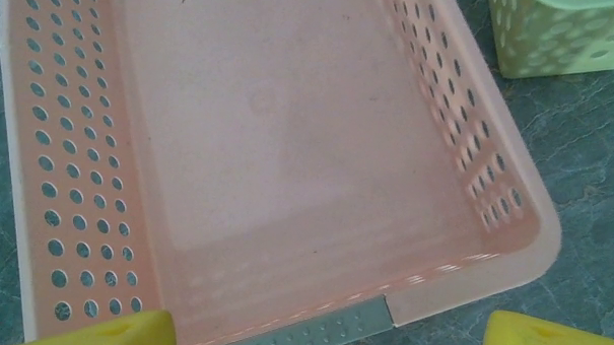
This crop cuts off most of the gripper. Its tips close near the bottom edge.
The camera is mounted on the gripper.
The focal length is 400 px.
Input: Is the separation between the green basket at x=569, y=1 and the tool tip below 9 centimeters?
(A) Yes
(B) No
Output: B
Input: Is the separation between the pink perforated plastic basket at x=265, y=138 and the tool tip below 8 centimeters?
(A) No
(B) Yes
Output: A
